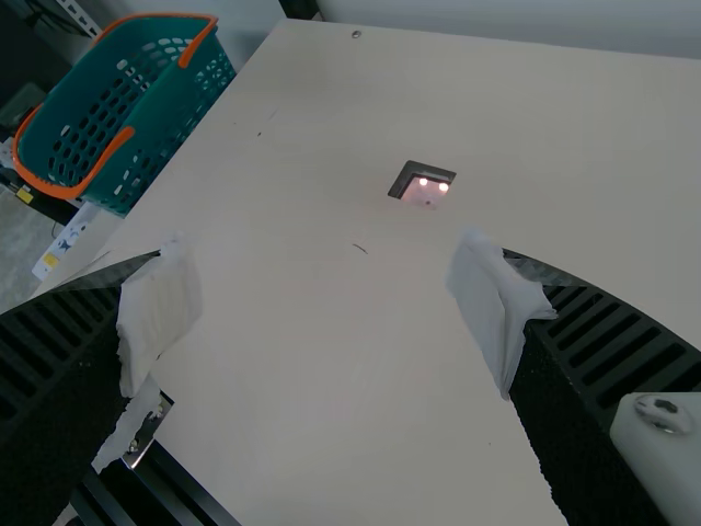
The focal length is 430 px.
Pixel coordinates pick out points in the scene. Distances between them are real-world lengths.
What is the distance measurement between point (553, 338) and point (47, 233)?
216.0 cm

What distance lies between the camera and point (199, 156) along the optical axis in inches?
24.46

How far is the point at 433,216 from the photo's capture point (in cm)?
44.7

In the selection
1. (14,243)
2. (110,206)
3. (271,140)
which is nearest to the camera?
(271,140)

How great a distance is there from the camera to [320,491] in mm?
369

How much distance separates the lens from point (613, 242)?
0.375 meters

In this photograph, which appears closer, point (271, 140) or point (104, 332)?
point (104, 332)

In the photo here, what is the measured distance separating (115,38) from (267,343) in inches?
26.36

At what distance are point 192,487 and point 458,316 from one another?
30.3cm

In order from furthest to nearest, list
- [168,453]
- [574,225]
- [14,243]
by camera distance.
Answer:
[14,243], [168,453], [574,225]

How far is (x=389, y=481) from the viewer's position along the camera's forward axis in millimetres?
355

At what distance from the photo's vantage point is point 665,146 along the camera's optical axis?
39.5 cm

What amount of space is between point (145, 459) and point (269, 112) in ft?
1.507

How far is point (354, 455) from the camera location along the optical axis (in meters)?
0.373

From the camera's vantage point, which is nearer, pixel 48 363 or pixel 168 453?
pixel 48 363

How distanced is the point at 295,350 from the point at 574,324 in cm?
38.3

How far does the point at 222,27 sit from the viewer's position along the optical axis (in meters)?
0.872

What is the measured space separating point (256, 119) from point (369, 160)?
204 millimetres

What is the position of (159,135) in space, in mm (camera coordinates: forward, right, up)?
(653, -294, 195)

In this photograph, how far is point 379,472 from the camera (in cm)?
36.0

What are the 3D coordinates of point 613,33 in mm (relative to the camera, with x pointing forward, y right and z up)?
(472, 291, 254)

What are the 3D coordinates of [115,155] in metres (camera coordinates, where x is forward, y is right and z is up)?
(0.601, -0.333, 0.152)
